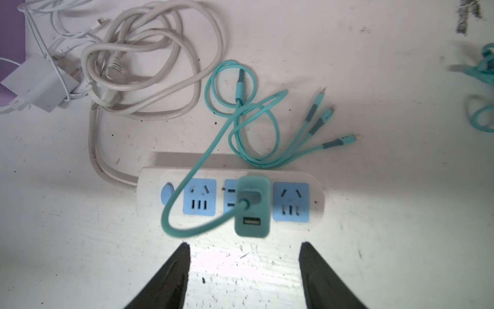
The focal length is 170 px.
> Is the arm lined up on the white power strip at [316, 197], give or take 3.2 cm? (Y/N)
N
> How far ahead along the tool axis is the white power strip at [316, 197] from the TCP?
6.4 cm
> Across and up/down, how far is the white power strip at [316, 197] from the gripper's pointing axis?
right by 6.8 cm and down by 2.1 cm
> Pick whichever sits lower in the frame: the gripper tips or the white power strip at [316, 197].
the gripper tips
